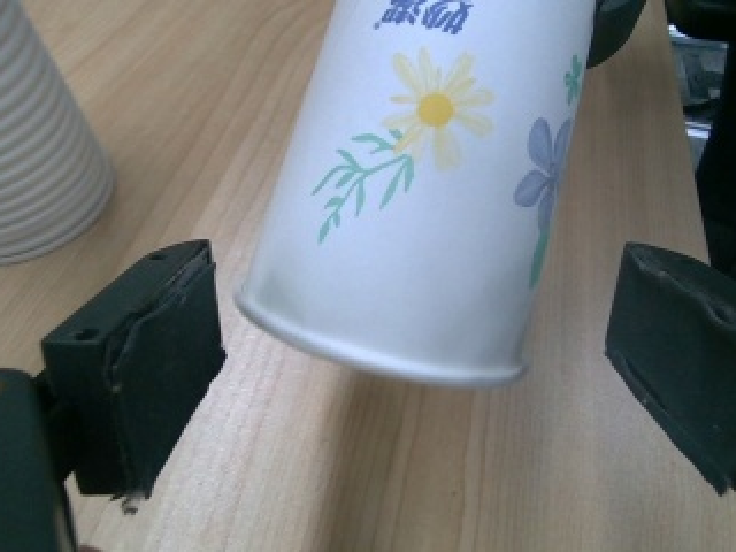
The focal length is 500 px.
A string stretched from the point at (566,93) to the point at (502,67) would measure 1.7 centimetres.
Judging by eye, the point at (355,261) is 9.7 centimetres from the camera.
The distance from the camera to the point at (566,93) comes out to 10.2 centimetres.
Of the point at (599,438) and the point at (502,67), the one nearer the lens is the point at (502,67).
The real-world distance between the point at (295,408) and the point at (88,205) is approximately 11.8 centimetres.
